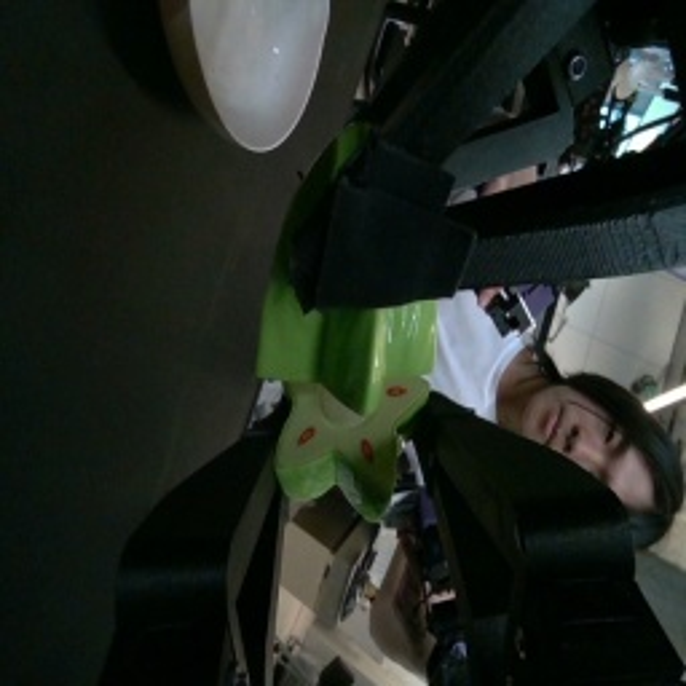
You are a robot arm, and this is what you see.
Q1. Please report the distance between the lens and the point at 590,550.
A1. Approximately 71 mm

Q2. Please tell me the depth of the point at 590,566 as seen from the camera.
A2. Approximately 71 mm

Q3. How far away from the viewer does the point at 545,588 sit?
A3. Approximately 71 mm

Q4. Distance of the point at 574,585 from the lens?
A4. Approximately 71 mm

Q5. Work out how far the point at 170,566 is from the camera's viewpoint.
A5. Approximately 70 mm

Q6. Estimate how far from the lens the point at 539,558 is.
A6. Approximately 71 mm

